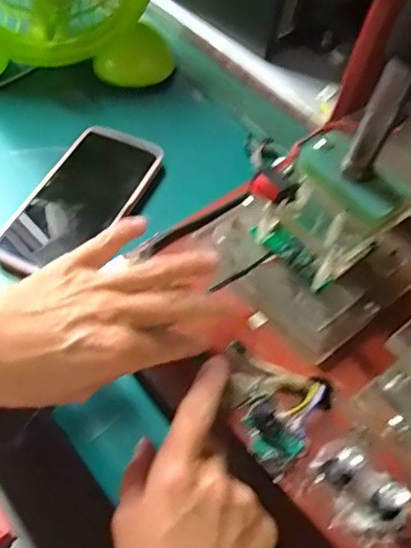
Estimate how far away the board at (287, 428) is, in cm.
29.7
